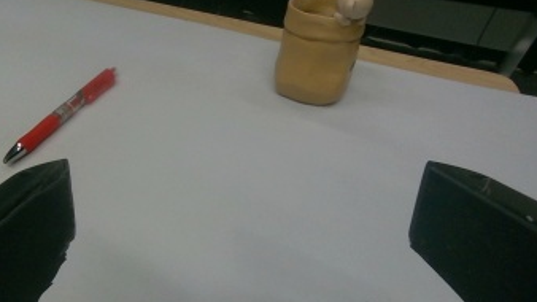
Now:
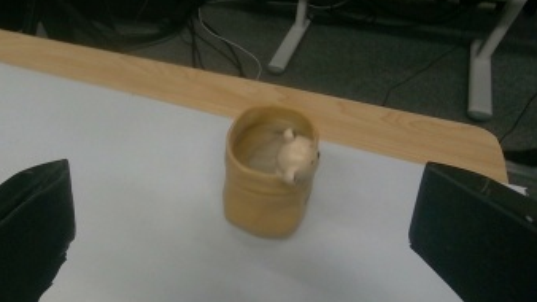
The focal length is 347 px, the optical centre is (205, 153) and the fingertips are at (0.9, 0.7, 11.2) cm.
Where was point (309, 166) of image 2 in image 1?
[365, 3]
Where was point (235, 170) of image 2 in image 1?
[297, 16]
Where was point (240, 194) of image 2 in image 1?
[298, 46]
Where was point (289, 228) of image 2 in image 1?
[336, 90]
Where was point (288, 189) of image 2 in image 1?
[343, 35]
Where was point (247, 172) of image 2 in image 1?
[308, 16]
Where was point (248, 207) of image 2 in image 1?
[303, 60]
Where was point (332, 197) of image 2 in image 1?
[369, 89]
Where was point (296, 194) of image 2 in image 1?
[348, 45]
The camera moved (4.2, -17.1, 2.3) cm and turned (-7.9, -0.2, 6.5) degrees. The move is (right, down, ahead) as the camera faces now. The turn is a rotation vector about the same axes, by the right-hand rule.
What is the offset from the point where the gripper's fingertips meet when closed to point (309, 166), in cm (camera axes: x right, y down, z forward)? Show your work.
Same point in image 1: (365, 3)
Lens distortion: small
With the camera's turn undone = (365, 3) rotated by (7.9, 0.2, -6.5) degrees = (357, -77)
Shift in y = -77 - 166 = -243 px
Pixels from centre = -77 - 153 = -230 px
Depth = (focal length * move down - pixels from centre * move ahead) / shift = (347 * (-17.1) - (-230) * 2.3) / (-243) = (-5933.7 - (-529)) / (-243) = -5404.7 / (-243) = 22.2 cm
Right of the camera = (x - centre x) * depth / focal length = (309 - 205) * 22.2 / 347 = 6.7 cm
Down from the camera = (y - centre y) * depth / focal length = (166 - 153) * 22.2 / 347 = 0.8 cm
Offset = (right, down, depth) - fingertips = (6.7, 0.8, 22.2) - (0.9, 0.7, 11.2) = (5.8, 0.1, 11.0) cm
If I closed now, would that point be between the fingertips? no
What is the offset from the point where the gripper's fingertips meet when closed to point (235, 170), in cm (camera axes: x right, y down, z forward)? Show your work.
Same point in image 1: (297, 16)
Lens distortion: small
With the camera's turn undone = (297, 16) rotated by (7.9, 0.2, -6.5) degrees = (285, -54)
Shift in y = -54 - 170 = -224 px
Pixels from centre = -54 - 153 = -207 px
Depth = (focal length * move down - pixels from centre * move ahead) / shift = (347 * (-17.1) - (-207) * 2.3) / (-224) = (-5933.7 - (-476.1)) / (-224) = -5457.6 / (-224) = 24.4 cm
Right of the camera = (x - centre x) * depth / focal length = (235 - 205) * 24.4 / 347 = 2.1 cm
Down from the camera = (y - centre y) * depth / focal length = (170 - 153) * 24.4 / 347 = 1.2 cm
Offset = (right, down, depth) - fingertips = (2.1, 1.2, 24.4) - (0.9, 0.7, 11.2) = (1.2, 0.5, 13.2) cm
If I closed now, would that point be between the fingertips? no
